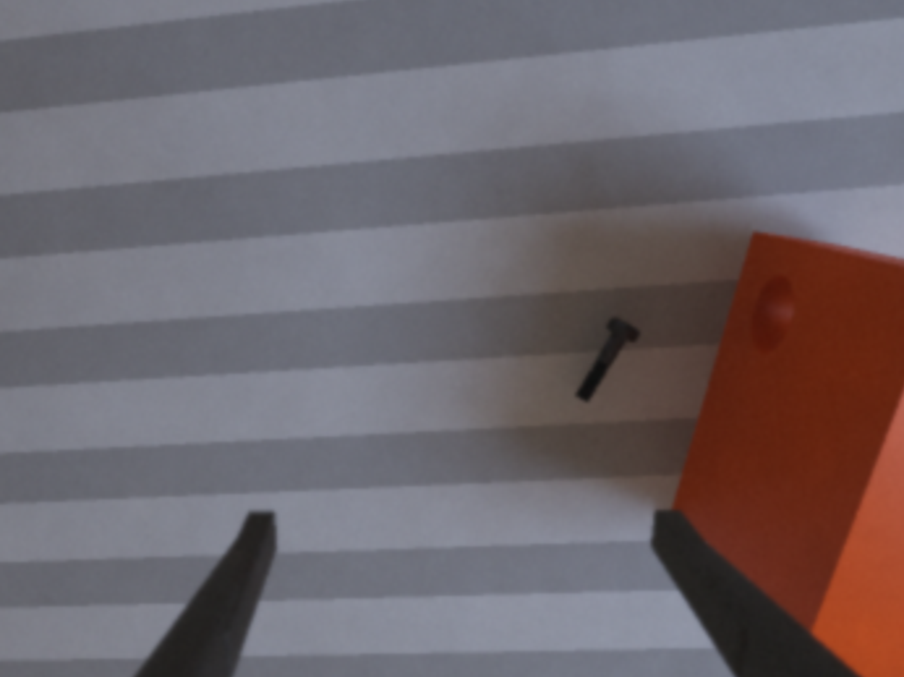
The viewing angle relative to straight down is 14 degrees.
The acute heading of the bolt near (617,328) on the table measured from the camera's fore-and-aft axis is 23 degrees.
